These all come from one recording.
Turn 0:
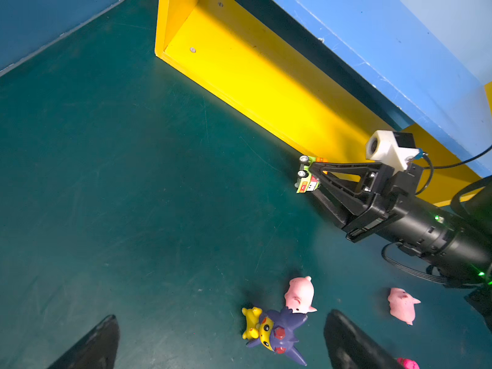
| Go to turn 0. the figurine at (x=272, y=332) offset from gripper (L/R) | 5.3 centimeters to the right |
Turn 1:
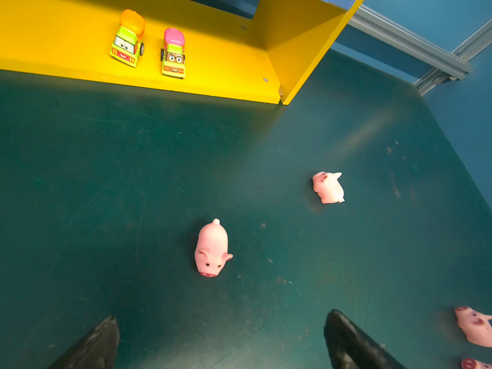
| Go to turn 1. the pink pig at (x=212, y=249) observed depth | 18.6 centimeters |
